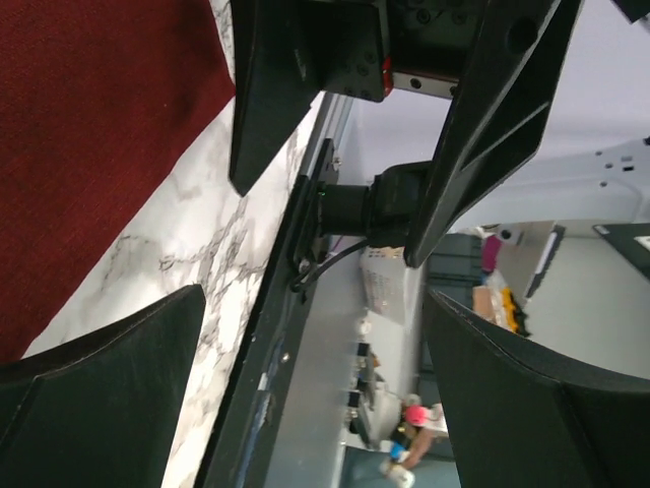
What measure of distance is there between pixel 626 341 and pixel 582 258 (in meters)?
0.624

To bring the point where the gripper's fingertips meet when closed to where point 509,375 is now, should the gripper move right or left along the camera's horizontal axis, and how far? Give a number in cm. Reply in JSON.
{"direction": "right", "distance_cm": 4.2}

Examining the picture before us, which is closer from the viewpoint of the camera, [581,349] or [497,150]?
[497,150]

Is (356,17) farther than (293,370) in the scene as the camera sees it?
No

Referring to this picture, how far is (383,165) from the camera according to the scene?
2.632 feet

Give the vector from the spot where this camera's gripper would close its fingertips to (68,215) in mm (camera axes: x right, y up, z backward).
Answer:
(-95, 32, -5)

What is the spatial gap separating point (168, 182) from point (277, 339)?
0.757ft

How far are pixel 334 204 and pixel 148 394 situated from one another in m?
0.375

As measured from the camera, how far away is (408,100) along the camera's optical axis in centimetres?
68.0

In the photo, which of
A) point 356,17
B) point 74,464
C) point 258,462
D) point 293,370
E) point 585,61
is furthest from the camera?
point 585,61

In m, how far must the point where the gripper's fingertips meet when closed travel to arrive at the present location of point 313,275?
0.310

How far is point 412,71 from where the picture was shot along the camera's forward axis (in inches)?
7.45

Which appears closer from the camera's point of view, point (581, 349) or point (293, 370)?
point (293, 370)

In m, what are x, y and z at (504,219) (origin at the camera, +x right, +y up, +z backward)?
(0.181, 0.031, -0.407)

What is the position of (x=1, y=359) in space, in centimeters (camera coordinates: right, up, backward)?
(-11.0, -3.7, -13.3)

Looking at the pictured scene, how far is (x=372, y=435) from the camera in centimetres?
103.0

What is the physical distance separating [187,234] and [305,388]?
0.328m

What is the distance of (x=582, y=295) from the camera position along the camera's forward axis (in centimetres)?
276.8

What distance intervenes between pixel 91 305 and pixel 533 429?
0.178 meters

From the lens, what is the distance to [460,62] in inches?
7.03

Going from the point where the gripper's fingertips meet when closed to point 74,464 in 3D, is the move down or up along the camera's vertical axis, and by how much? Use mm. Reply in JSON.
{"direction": "down", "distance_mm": 23}

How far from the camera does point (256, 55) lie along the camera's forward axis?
16.6 centimetres

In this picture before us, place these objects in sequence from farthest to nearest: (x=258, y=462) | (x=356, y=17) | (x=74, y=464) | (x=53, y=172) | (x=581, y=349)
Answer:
(x=581, y=349)
(x=258, y=462)
(x=356, y=17)
(x=53, y=172)
(x=74, y=464)

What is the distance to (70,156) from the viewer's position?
154 millimetres

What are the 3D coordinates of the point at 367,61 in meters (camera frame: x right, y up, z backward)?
(0.019, 0.089, -0.187)

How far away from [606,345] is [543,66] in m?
3.101

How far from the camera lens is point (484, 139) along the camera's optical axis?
145mm
